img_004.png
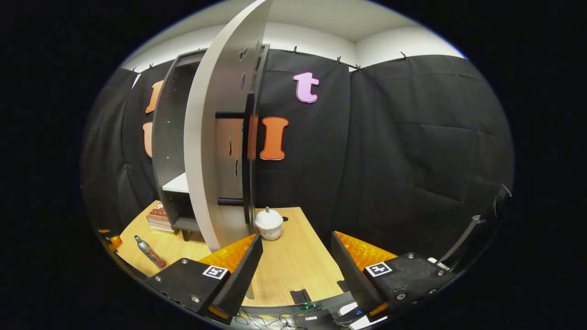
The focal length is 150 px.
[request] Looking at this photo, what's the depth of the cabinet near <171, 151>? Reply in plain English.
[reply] About 440 mm.
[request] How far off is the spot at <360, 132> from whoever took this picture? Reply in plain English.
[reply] That's 941 mm.
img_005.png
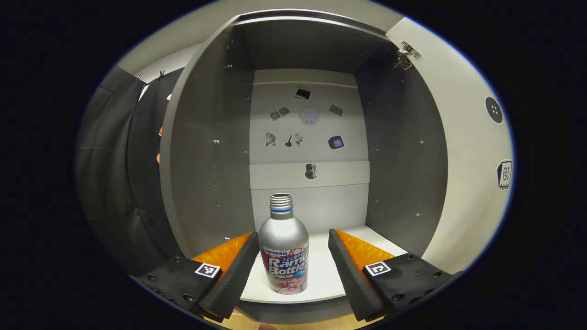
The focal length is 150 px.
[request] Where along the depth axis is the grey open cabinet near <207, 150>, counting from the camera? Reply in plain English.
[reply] I'd estimate 176 mm.
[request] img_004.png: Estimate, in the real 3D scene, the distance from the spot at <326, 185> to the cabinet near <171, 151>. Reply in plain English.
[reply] Just about 990 mm.
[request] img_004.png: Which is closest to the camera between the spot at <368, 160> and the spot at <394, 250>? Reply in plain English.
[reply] The spot at <394, 250> is closer.
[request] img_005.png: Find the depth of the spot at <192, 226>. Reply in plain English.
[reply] 125 mm or so.
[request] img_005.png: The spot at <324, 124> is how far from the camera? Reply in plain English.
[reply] I'd estimate 406 mm.
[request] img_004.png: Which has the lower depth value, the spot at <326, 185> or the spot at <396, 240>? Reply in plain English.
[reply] It's the spot at <396, 240>.
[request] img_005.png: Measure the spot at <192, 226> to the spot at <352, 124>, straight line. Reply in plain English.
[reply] 467 mm
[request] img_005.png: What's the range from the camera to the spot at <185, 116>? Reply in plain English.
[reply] Depth: 121 mm.
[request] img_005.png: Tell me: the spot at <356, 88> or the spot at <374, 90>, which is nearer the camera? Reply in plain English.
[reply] The spot at <374, 90> is in front.
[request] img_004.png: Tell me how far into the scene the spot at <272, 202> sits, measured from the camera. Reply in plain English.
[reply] The depth is 983 mm.
